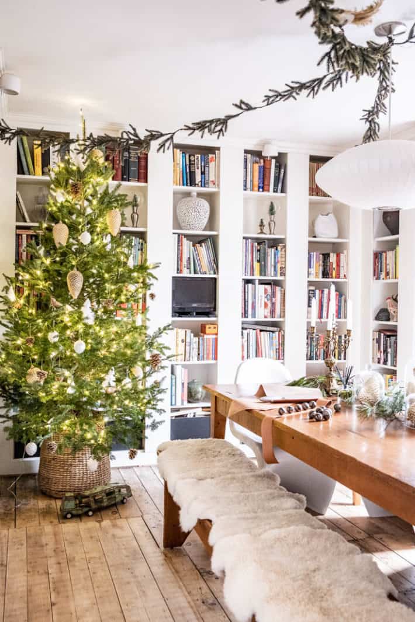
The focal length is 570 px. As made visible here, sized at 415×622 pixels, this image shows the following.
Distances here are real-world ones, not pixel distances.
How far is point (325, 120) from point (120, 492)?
287cm

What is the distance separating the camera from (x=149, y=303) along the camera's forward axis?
4.43 m

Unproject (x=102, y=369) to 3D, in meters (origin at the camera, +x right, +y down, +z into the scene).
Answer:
(-0.66, 0.37, 3.58)

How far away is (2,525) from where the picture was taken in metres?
3.19

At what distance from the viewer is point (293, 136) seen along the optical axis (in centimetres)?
448

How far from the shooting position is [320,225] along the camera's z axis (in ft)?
15.9

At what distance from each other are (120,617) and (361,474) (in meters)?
1.19

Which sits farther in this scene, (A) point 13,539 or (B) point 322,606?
(A) point 13,539

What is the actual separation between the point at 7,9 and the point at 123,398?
2.21 metres

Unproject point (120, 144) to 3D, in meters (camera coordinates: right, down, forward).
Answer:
(-0.37, -0.70, 2.39)

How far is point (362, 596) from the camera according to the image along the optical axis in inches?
60.1

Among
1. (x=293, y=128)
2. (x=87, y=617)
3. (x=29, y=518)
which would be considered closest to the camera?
(x=87, y=617)

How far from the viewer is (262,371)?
3641mm

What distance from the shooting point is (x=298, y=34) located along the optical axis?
2.72 m

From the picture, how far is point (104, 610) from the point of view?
229 cm

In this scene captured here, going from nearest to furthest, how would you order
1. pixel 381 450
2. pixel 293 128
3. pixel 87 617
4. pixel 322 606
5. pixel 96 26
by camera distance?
pixel 322 606
pixel 381 450
pixel 87 617
pixel 96 26
pixel 293 128

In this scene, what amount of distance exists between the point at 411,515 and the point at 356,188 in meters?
1.35

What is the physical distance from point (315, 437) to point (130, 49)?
7.15 feet

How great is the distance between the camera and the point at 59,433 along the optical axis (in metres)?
3.62

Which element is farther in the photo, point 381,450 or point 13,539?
point 13,539

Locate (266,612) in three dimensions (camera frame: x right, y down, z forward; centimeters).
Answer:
(16, 80, 152)

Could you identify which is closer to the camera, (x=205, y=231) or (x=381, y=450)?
(x=381, y=450)

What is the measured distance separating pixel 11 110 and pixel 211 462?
2873 mm
